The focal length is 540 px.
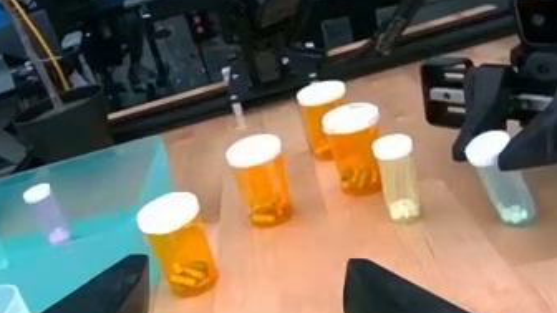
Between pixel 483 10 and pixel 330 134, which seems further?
pixel 483 10

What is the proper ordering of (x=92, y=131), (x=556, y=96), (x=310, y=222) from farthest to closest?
1. (x=92, y=131)
2. (x=310, y=222)
3. (x=556, y=96)

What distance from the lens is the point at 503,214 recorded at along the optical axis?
1.219 ft

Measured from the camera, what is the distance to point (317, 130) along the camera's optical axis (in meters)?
0.51

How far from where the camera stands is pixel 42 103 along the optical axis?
2.130 ft

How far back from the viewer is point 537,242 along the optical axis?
0.35 meters

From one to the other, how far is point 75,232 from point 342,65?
1.296 feet

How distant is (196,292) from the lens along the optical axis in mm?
378

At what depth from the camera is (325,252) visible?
0.39 m

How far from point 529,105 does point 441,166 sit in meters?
0.09

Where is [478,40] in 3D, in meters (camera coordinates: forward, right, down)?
(0.716, 0.243, -0.142)

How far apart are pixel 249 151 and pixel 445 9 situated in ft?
1.87

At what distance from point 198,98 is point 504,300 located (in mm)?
521

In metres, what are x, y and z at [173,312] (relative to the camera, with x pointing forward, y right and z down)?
(0.366, -0.074, 0.110)

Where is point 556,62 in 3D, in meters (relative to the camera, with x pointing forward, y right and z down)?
(0.377, 0.176, -0.060)

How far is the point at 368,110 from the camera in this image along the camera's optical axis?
43.9 cm

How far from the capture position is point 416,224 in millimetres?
398

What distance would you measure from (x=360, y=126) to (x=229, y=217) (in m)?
0.14

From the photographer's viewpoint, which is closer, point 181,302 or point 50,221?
point 181,302

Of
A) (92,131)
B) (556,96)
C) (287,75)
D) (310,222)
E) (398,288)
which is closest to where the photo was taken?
(398,288)

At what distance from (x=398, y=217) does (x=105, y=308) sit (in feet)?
1.14

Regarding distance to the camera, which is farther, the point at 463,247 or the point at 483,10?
the point at 483,10

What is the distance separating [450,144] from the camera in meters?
0.49
